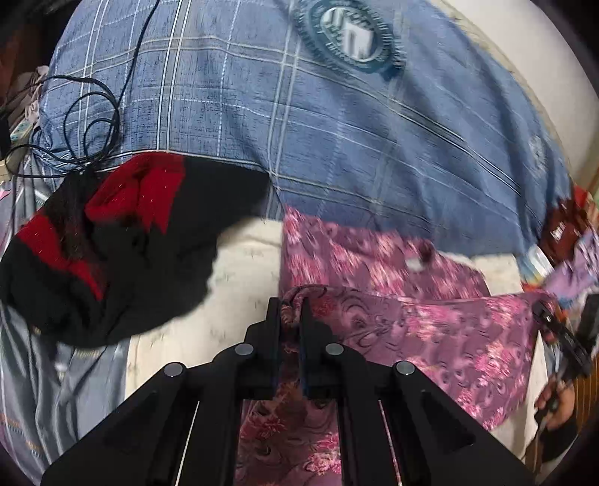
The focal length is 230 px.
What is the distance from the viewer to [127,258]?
19.1cm

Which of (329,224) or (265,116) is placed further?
(329,224)

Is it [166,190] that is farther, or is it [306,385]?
[166,190]

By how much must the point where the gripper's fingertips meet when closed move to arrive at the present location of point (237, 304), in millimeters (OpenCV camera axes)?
(-58, 27, 107)

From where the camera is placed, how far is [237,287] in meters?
0.25

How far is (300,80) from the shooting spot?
21.6 centimetres

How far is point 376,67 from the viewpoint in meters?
0.21

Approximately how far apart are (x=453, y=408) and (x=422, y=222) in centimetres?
33.7

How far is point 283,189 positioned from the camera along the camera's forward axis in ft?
0.94

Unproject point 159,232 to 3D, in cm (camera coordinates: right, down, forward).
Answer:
(-13.8, -1.5, 20.9)

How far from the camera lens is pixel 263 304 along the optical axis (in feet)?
0.79

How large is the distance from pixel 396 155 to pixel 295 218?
0.535 ft

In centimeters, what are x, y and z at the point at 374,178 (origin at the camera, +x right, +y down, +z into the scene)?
(11.1, -9.2, 28.7)

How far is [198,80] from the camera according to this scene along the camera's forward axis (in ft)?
0.66

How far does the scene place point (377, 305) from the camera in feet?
0.64

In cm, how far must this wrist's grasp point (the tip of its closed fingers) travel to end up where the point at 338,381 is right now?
6.4

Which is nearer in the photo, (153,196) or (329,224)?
(153,196)

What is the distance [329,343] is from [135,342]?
0.22 m

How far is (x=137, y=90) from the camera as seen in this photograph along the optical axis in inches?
7.38

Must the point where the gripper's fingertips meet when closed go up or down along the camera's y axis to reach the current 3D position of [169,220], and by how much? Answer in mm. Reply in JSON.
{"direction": "up", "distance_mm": 62}

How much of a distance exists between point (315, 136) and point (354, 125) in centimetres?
5.3

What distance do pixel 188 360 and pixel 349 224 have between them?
26.9 centimetres

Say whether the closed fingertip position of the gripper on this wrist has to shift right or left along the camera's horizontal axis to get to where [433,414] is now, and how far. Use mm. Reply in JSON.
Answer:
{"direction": "right", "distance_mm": 46}

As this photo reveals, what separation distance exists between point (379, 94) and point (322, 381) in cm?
30.2

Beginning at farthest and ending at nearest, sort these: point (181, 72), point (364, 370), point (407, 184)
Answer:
point (407, 184) > point (181, 72) > point (364, 370)

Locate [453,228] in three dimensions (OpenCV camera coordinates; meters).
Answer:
(0.286, -0.032, 0.336)

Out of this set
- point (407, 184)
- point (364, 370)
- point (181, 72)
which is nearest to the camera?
point (364, 370)
